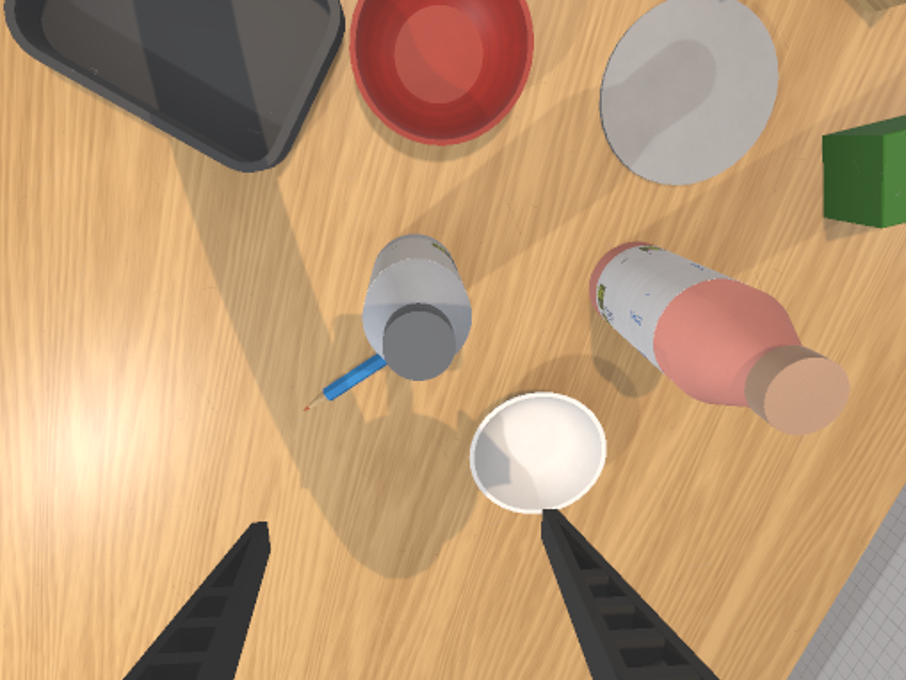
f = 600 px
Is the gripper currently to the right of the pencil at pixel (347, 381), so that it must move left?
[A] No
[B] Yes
B
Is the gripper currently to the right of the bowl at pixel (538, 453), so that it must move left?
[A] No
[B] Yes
A
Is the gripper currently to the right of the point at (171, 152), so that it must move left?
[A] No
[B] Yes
B
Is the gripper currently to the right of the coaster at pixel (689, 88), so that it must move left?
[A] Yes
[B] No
B
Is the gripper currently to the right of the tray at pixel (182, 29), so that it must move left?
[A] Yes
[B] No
A
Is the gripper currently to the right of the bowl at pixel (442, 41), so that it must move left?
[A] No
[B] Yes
A
